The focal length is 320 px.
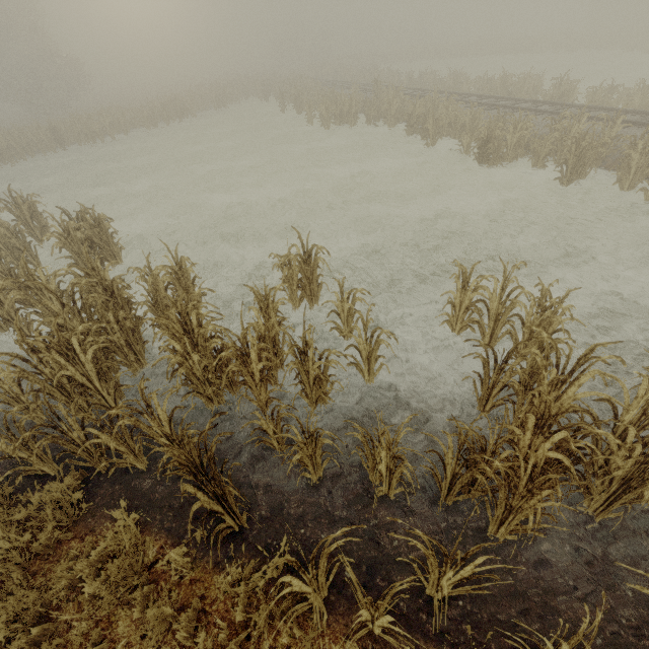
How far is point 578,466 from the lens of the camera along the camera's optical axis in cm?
414

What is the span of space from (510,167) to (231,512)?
15.1m

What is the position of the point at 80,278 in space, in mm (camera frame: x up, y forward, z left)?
(904, 6355, 4777)

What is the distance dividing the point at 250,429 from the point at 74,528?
2.43m

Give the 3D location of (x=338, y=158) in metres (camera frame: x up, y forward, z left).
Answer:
(8.30, 16.25, -0.69)

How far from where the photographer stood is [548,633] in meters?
3.03

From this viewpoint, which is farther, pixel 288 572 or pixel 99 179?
pixel 99 179

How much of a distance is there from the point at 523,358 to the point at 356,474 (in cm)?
256

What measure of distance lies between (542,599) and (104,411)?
255 inches

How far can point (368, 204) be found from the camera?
11.6 meters

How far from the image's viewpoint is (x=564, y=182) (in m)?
10.4

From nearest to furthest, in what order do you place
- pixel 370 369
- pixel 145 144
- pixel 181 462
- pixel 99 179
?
pixel 181 462 < pixel 370 369 < pixel 99 179 < pixel 145 144

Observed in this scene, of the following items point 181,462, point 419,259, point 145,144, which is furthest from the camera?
point 145,144

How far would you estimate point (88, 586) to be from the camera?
3.48 metres

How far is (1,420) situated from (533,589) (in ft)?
26.7

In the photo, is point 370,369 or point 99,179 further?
point 99,179

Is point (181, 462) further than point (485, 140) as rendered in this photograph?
No

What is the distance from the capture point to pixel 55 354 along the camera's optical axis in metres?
4.40

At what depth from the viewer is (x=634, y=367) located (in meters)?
5.21
